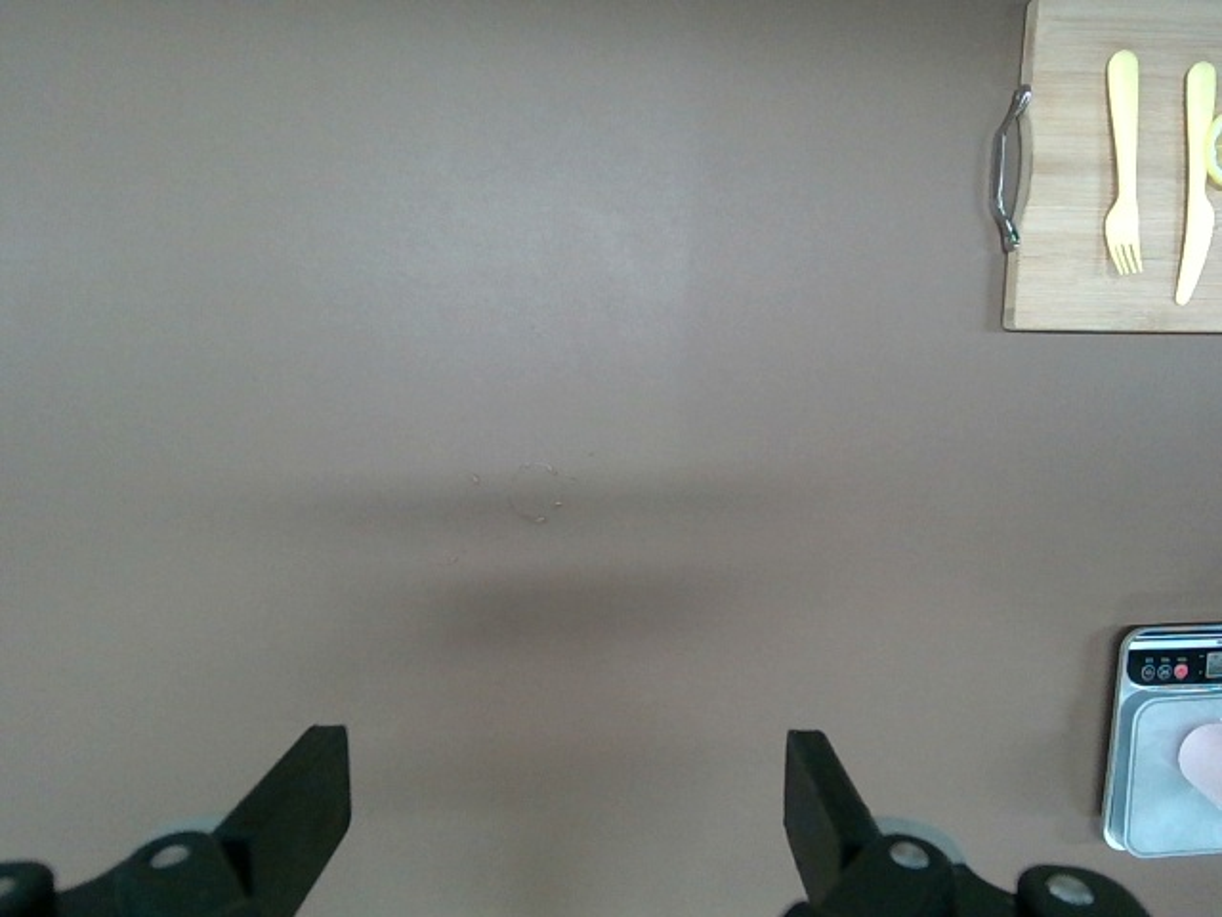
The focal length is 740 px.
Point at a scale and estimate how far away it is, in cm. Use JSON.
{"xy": [1165, 765], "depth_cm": 61.6}
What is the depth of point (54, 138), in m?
0.502
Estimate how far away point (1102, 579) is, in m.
0.620
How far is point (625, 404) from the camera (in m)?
0.564
